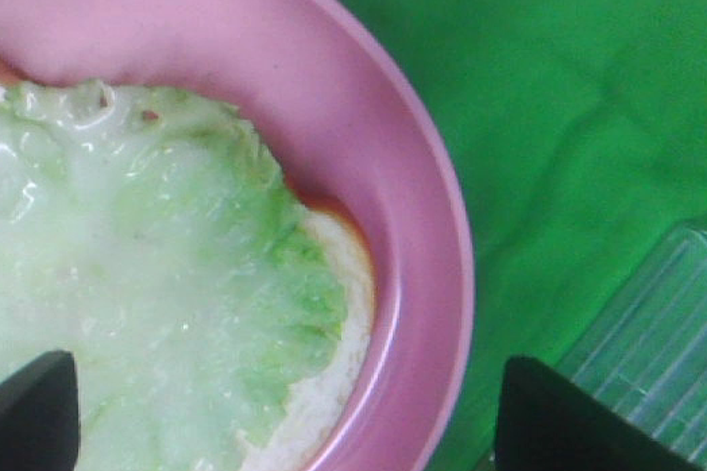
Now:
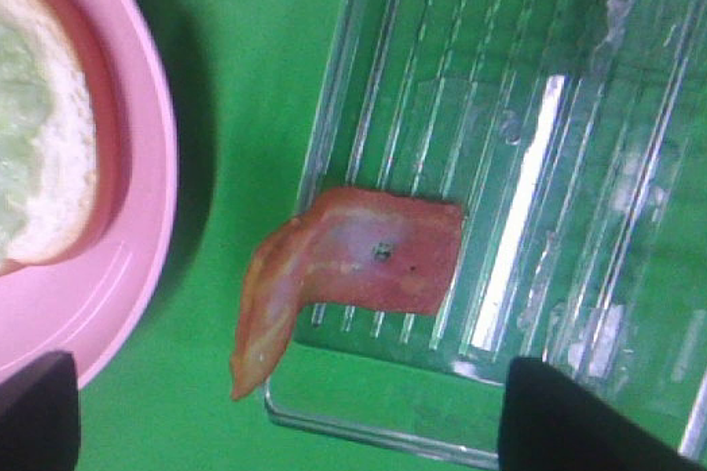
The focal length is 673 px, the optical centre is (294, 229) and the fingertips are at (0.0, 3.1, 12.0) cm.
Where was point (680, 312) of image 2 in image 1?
out of view
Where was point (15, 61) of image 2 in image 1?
[326, 315]
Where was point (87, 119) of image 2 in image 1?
[352, 380]
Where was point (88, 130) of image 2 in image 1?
[348, 389]
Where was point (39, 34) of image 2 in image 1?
[352, 289]
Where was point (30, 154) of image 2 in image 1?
[284, 398]
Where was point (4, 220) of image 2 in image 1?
[231, 459]
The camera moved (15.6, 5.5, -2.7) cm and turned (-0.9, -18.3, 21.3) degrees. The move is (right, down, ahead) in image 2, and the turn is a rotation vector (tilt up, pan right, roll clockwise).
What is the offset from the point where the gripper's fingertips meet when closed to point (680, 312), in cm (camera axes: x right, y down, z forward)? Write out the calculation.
In image 1: out of view, so can't triangulate
Estimated depth: about 24.3 cm
Right of the camera = (x - centre x) * depth / focal length = (680 - 294) * 24.3 / 673 = 13.9 cm
Down from the camera = (y - centre y) * depth / focal length = (312 - 229) * 24.3 / 673 = 3.0 cm
Offset = (right, down, depth) - fingertips = (13.9, 3.0, 24.3) - (0.0, 3.1, 12.0) = (13.9, -0.1, 12.3) cm
Between the fingers? no
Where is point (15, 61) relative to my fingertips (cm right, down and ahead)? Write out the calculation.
In image 1: (326, 315)
Lens distortion: small
Corrected for the turn = (326, 315) rotated by (0.9, 18.3, -21.3) degrees = (578, 250)
Parallax in x = 578 - 15 = 563 px
Pixels from centre = 578 - 294 = 284 px
Depth = (focal length * move right - pixels from centre * move ahead) / parallax = (673 * 15.6 - 284 * (-2.7)) / 563 = (10498.8 - (-766.8)) / 563 = 11265.6 / 563 = 20.0 cm
Right of the camera = (x - centre x) * depth / focal length = (15 - 294) * 20.0 / 673 = -8.3 cm
Down from the camera = (y - centre y) * depth / focal length = (61 - 229) * 20.0 / 673 = -5.0 cm
Offset = (right, down, depth) - fingertips = (-8.3, -5.0, 20.0) - (0.0, 3.1, 12.0) = (-8.3, -8.1, 8.0) cm
Between the fingers? no
